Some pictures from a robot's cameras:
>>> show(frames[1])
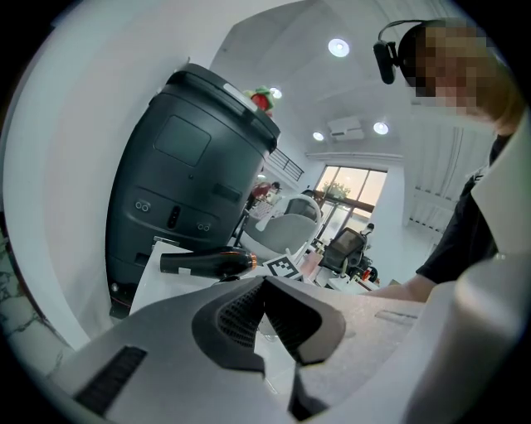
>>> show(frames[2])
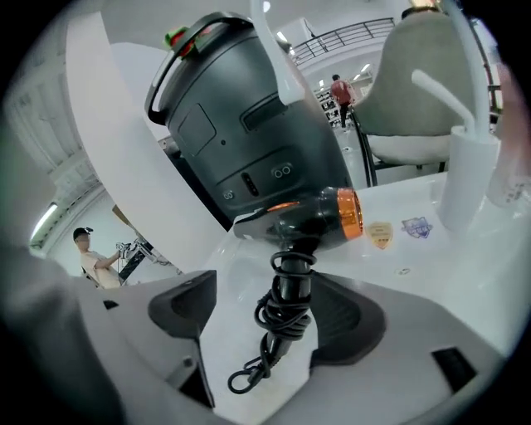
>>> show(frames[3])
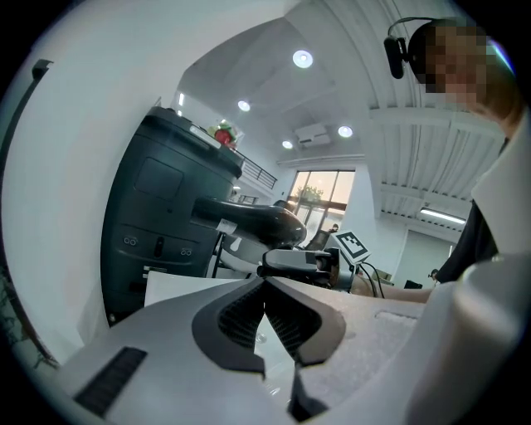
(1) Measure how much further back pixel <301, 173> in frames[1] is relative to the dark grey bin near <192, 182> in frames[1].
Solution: 644 cm.
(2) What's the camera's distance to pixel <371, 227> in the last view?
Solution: 358 cm.
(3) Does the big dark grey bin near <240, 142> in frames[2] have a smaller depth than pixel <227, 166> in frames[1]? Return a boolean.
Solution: True
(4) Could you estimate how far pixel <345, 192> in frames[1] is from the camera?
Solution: 507 cm.
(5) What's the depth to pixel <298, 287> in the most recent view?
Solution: 8 cm.
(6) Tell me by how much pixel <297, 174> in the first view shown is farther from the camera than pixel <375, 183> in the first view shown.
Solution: 276 cm.
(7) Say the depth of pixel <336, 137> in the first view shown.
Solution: 474 cm.
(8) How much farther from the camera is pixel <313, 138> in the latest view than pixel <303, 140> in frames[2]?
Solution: 457 cm.
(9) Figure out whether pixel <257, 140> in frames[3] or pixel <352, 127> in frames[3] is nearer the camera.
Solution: Pixel <352, 127> in frames[3].
